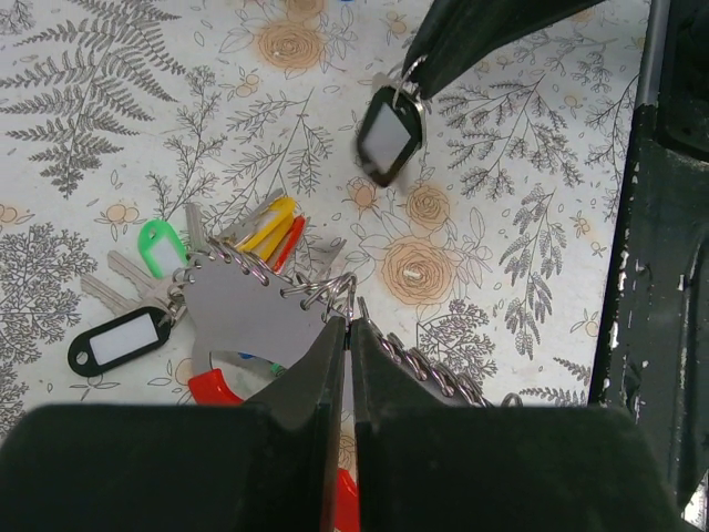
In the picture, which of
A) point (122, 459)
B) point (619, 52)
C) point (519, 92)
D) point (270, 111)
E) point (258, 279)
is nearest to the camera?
point (122, 459)

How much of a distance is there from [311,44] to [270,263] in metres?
0.158

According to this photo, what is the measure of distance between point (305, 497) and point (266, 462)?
23 millimetres

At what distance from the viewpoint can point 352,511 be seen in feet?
0.601

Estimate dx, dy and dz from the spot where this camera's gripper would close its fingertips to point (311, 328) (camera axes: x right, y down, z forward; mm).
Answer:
(-13, 3, 13)

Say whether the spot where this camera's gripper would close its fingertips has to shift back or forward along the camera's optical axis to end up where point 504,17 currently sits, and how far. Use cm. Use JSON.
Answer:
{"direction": "back", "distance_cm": 3.3}

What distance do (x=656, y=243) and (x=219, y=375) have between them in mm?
262

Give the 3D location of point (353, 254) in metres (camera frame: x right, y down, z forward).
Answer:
(-0.002, -0.010, 0.235)

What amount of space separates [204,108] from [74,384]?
0.540ft

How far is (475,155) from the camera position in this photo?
0.876 feet

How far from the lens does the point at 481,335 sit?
229 mm

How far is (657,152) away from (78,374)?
0.364 m

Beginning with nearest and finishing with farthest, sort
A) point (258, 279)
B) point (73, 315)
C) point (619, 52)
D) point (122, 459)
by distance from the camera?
point (122, 459)
point (258, 279)
point (73, 315)
point (619, 52)

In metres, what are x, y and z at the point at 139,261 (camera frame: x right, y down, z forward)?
(-0.112, -0.006, 0.219)

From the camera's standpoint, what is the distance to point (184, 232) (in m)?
0.227

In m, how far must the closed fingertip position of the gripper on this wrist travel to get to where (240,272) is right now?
0.049

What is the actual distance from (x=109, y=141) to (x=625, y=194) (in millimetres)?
312

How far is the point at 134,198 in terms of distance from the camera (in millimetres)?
230

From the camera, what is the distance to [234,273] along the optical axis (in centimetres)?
16.9

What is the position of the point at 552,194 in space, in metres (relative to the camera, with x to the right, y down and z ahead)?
(0.120, -0.048, 0.265)

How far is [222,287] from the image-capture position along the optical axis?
0.173 meters

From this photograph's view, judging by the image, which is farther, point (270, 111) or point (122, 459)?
point (270, 111)

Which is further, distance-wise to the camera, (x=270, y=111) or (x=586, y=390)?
(x=270, y=111)

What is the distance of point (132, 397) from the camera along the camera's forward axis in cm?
19.8

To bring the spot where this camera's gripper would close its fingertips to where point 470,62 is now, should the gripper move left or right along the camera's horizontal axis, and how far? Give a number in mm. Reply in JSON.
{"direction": "right", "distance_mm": 36}

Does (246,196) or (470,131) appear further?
(470,131)

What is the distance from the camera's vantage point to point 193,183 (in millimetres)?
237
